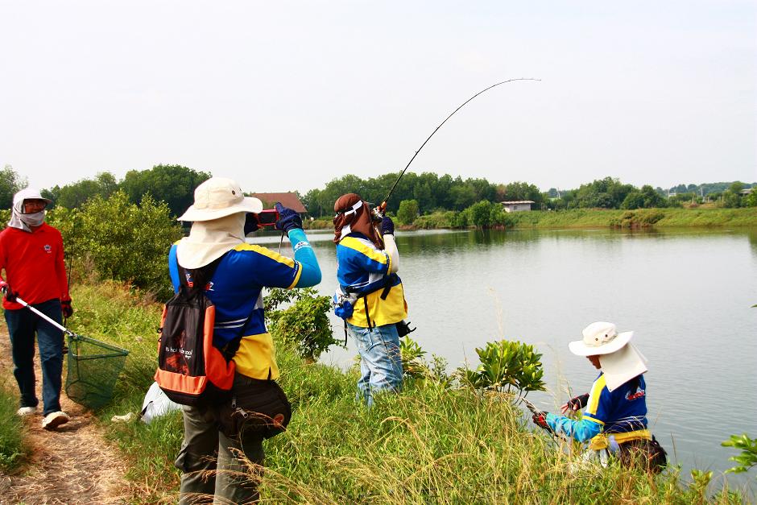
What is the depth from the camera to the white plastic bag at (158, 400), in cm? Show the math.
Opposite edges: (151, 384), (179, 411)
True size parallel to the image plane ≈ 27.2 cm
Apparent size = sqrt((179 - 151)^2 + (411 - 384)^2) = 39 px
Focal length ≈ 620 px
Distance from the camera = focal length * true size / apparent size = 620 * 27.2 / 39 = 432.4 cm
